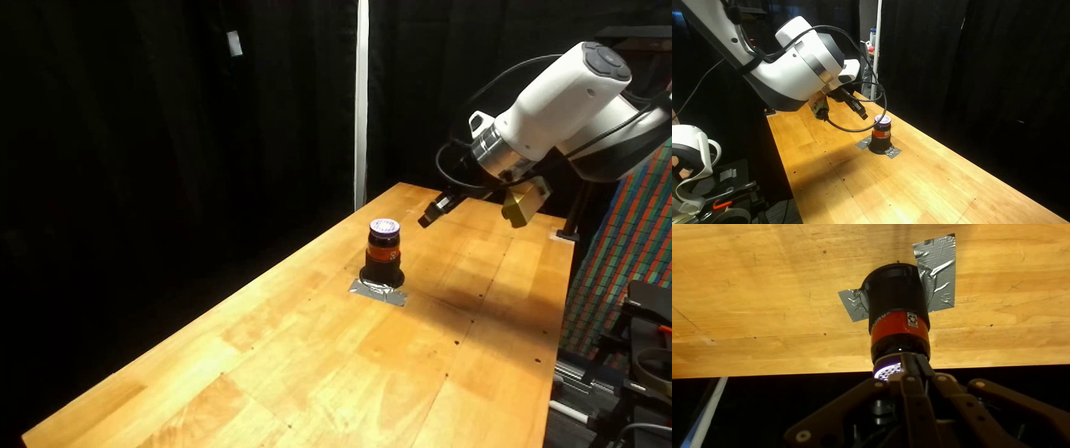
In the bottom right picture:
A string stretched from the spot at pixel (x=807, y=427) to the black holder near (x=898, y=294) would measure 8.6 inches.
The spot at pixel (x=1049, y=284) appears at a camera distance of 12.6 inches.
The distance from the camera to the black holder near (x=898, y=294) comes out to 11.1 inches.
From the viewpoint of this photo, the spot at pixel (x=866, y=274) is 12.3 inches away.
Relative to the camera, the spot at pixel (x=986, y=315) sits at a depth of 14.8 inches.
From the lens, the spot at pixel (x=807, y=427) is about 3.5 inches away.
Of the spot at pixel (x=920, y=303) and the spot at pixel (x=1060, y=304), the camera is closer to the spot at pixel (x=920, y=303).
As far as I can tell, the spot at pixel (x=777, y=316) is 15.1 inches from the camera.
